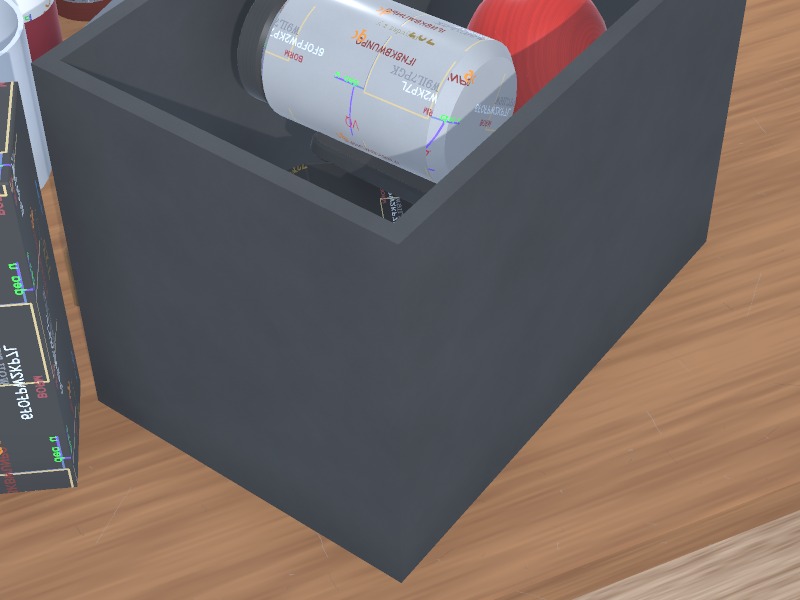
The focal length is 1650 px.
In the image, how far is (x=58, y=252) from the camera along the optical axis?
959 millimetres

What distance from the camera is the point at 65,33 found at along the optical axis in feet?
3.659

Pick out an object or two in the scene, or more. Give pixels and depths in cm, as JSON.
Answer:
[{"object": "jar", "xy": [379, 78], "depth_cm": 74.7}]

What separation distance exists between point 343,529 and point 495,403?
95mm

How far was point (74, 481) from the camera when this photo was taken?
0.830m

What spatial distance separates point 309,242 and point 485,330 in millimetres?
111

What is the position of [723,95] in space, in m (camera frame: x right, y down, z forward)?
(0.172, -0.109, 0.879)

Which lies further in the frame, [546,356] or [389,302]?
[546,356]

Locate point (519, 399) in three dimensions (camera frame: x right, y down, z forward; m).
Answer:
(0.059, 0.049, 0.818)

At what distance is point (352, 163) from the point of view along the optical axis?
0.782 metres

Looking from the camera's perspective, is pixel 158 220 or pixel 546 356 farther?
pixel 546 356

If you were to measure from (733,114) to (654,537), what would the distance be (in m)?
0.344

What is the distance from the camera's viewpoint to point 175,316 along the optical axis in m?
0.774

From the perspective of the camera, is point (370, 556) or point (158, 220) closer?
point (158, 220)

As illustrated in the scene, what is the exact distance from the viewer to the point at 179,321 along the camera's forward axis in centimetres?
77.5

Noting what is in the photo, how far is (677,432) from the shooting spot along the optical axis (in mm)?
858

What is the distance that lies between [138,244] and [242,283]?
64 mm

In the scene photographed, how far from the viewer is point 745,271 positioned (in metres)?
0.944
